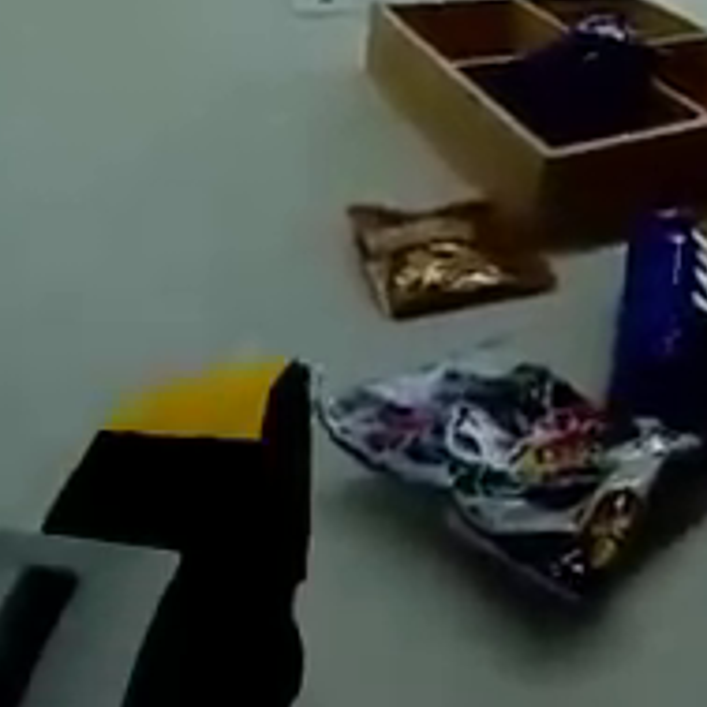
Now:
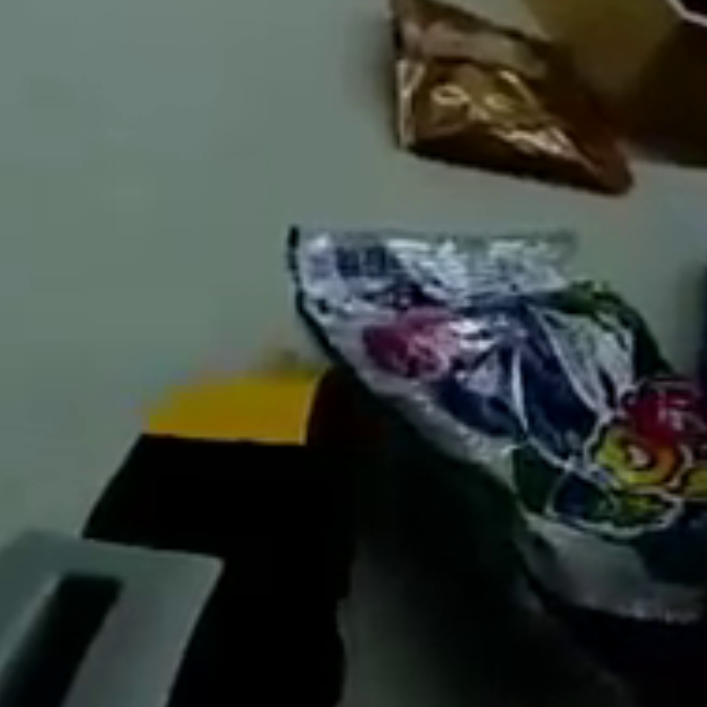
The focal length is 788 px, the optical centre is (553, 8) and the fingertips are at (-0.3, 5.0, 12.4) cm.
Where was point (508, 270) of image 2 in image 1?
[456, 376]
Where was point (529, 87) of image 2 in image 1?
[461, 245]
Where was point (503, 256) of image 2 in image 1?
[452, 368]
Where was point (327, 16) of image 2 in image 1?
[300, 245]
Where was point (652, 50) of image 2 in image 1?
[538, 185]
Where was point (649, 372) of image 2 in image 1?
[563, 404]
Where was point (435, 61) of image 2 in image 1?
[392, 255]
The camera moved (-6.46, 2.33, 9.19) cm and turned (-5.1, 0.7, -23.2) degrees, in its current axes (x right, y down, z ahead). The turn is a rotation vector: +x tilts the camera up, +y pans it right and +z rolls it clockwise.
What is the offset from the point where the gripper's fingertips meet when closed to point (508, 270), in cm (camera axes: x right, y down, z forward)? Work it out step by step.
In image 1: (456, 376)
Lens distortion: too large to triangulate
Depth ≈ 13.6 cm
Right of the camera ≈ -0.8 cm
Down from the camera ≈ 4.7 cm
From the fingertips = (right, down, depth) − fingertips = (-0.8, 4.7, 13.6) − (-0.3, 5.0, 12.4) = (-0.5, -0.3, 1.2) cm
Between the fingers? maybe
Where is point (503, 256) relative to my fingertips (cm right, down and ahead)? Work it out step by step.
In image 1: (452, 368)
Lens distortion: too large to triangulate
Depth ≈ 14.0 cm
Right of the camera ≈ -0.9 cm
Down from the camera ≈ 4.6 cm
From the fingertips = (right, down, depth) − fingertips = (-0.9, 4.6, 14.0) − (-0.3, 5.0, 12.4) = (-0.6, -0.4, 1.6) cm
Between the fingers? no
